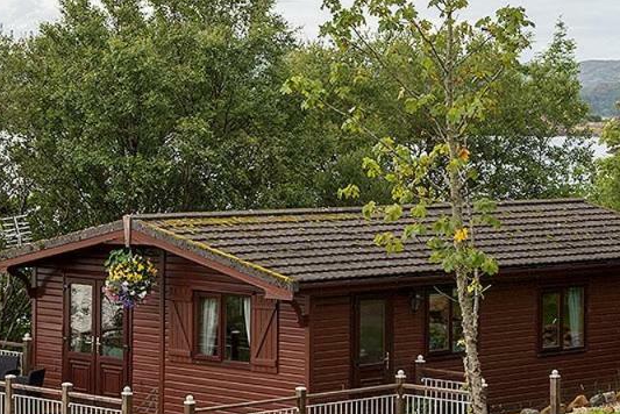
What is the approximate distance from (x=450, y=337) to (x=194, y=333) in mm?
4188

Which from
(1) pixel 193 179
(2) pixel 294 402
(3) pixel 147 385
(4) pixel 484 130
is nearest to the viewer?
(2) pixel 294 402

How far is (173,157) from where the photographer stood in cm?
3300

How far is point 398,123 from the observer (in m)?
42.0

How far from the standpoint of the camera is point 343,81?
1647 centimetres

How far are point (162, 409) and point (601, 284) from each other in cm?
834

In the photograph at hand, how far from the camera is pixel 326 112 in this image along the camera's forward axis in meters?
38.3

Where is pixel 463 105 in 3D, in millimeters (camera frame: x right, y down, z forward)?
(1725, -1140, 15545)

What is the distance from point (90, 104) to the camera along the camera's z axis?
32.4 m

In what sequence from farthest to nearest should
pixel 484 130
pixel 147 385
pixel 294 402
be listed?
pixel 484 130 > pixel 147 385 > pixel 294 402

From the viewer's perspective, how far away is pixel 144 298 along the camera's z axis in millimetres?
22870

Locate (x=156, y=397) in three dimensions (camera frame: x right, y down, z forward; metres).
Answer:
(-2.54, 3.15, 22.79)

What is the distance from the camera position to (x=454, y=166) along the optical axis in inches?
621

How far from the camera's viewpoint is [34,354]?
2529cm

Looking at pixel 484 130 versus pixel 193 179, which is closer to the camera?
pixel 193 179

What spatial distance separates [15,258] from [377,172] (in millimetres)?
10676

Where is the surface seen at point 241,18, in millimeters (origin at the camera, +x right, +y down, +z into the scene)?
(-1826, -5035, 37345)

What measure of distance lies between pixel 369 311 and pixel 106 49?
14519 millimetres

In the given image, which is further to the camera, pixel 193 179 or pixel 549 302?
pixel 193 179

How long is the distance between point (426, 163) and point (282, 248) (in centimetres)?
663

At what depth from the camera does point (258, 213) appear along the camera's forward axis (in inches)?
944

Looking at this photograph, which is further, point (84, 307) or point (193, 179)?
point (193, 179)

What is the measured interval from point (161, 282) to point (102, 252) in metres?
1.82
